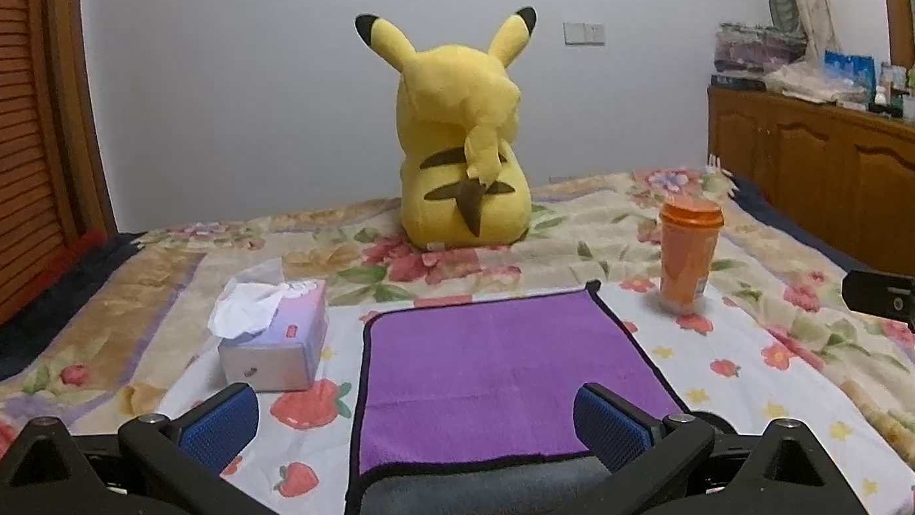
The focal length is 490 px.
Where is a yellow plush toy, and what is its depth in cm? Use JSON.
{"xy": [464, 187], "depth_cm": 78.4}
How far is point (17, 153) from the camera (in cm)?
64.0
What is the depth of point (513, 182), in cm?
84.8
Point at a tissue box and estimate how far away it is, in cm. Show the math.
Location: (281, 357)
Opposite edges: (271, 321), (304, 389)
Apparent size = sqrt((304 - 271)^2 + (389 - 321)^2) = 76 px
Physical size ≈ 7.6 cm
Depth = focal length * physical size / apparent size = 490 * 7.6 / 76 = 49.0 cm
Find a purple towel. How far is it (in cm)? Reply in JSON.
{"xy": [467, 384], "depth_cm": 46.4}
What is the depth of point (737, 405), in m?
0.380
